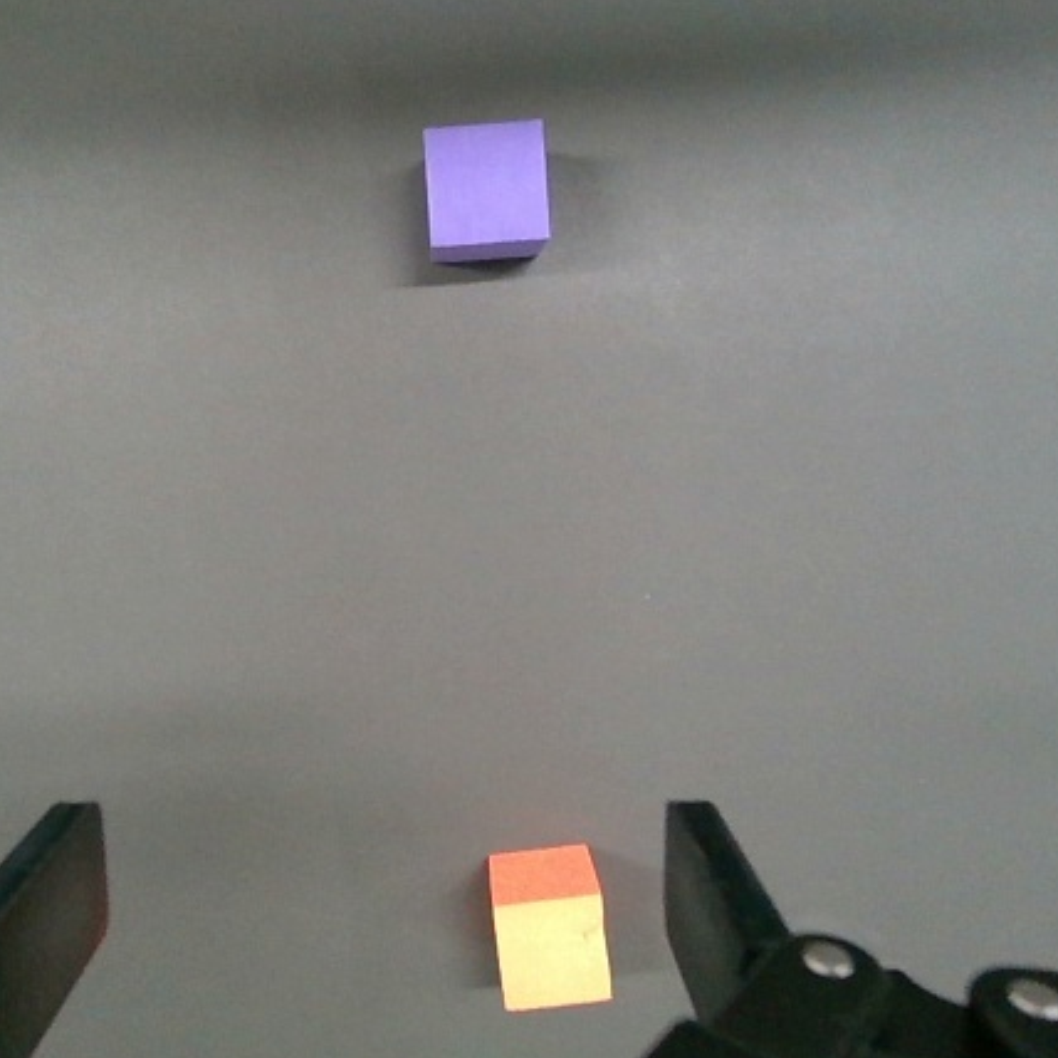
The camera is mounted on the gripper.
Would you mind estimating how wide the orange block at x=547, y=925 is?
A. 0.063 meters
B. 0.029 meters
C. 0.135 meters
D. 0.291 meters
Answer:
A
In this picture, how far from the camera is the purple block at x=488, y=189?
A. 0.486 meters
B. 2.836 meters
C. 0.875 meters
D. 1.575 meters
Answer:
A
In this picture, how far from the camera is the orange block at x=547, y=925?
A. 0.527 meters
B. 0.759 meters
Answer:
A
